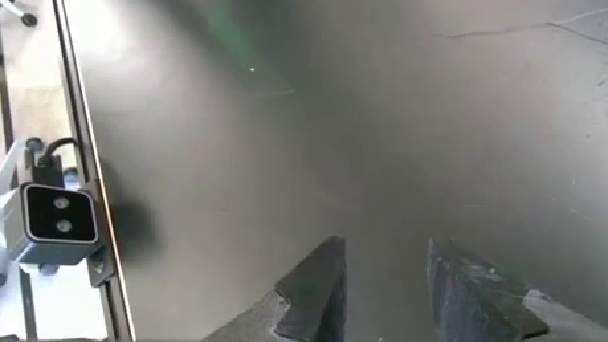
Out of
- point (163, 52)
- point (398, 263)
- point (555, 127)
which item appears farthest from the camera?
point (163, 52)

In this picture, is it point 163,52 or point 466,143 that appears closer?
point 466,143

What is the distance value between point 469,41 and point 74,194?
0.270 meters

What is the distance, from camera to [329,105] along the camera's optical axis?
0.774ft

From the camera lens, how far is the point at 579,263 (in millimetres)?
154

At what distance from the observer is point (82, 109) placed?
371 millimetres

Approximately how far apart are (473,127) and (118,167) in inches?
9.90

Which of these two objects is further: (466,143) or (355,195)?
(355,195)

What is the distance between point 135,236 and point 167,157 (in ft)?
0.188

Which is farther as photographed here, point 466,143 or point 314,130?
point 314,130

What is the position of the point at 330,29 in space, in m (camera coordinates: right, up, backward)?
(0.016, 0.081, -0.248)

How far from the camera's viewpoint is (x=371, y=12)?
23.5 cm

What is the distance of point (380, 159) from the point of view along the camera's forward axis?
8.31 inches

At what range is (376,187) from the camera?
8.21 inches

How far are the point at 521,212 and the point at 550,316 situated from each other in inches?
4.72

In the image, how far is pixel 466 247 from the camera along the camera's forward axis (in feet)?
0.585

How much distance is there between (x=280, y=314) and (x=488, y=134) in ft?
0.496

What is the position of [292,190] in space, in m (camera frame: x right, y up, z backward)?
(-0.006, -0.011, -0.236)

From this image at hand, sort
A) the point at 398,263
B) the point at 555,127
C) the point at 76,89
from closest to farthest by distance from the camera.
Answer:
the point at 555,127, the point at 398,263, the point at 76,89

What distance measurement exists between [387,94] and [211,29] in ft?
0.493

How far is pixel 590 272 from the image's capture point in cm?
15.1

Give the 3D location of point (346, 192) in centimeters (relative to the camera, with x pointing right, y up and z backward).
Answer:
(2.2, -1.1, -21.7)

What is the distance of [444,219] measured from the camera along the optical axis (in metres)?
0.186
